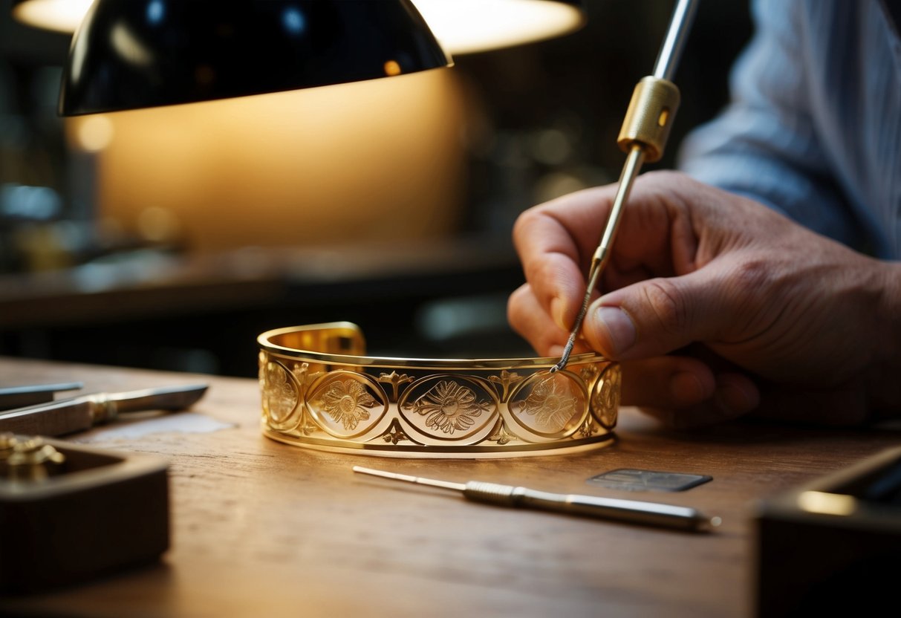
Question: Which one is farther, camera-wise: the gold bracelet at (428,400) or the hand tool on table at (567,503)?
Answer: gold bracelet

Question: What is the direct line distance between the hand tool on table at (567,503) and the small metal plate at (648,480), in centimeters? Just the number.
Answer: 3

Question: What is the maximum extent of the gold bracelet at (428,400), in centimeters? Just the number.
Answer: 7

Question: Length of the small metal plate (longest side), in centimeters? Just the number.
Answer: 2

